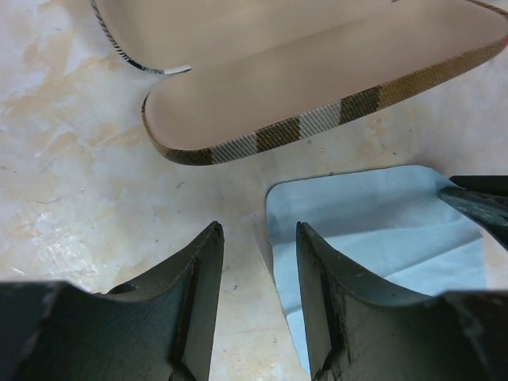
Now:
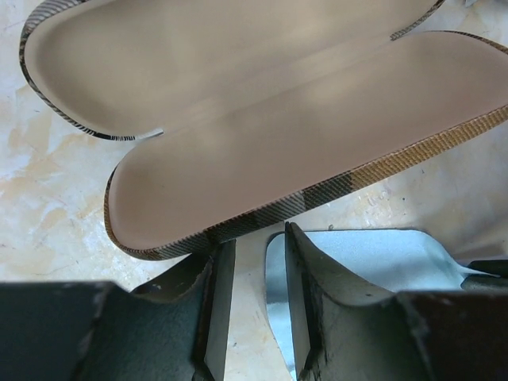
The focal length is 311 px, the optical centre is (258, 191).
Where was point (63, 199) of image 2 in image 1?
[75, 123]
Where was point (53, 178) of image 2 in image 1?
[68, 100]
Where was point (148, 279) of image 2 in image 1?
[155, 214]
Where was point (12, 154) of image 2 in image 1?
[26, 70]
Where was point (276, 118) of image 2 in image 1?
[292, 64]
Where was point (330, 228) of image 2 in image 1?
[332, 173]
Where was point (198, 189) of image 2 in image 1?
[227, 109]
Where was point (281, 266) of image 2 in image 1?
[285, 209]
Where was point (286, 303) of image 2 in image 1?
[287, 246]
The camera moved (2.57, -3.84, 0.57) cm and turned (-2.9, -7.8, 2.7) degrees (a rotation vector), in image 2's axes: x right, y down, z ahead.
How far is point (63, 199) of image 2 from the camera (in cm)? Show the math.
Same point in image 1: (75, 123)
Lens distortion: small
Corrected for the turn = (75, 123) rotated by (2.9, 7.8, -2.7) degrees = (123, 119)
Parallax in y = 119 - 199 = -80 px
Pixels from centre = 119 - 191 = -72 px
Depth = (focal length × move down - pixels from centre × move ahead) / parallax = (311 × (-3.84) - (-72) × 0.57) / (-80) = (-1194.24 - (-41.04)) / (-80) = -1153.2 / (-80) = 14.4 cm
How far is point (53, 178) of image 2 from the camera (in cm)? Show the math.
Same point in image 1: (68, 100)
Lens distortion: small
Corrected for the turn = (68, 100) rotated by (2.9, 7.8, -2.7) degrees = (116, 97)
Parallax in y = 97 - 178 = -81 px
Pixels from centre = 97 - 191 = -94 px
Depth = (focal length × move down - pixels from centre × move ahead) / parallax = (311 × (-3.84) - (-94) × 0.57) / (-81) = (-1194.24 - (-53.58)) / (-81) = -1140.66 / (-81) = 14.1 cm
